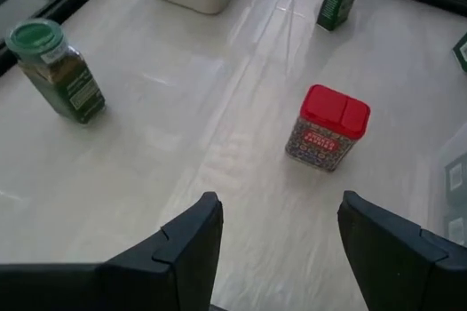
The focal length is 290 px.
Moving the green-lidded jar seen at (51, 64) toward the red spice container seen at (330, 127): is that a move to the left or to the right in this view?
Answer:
right
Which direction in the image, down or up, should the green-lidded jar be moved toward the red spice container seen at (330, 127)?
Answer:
down
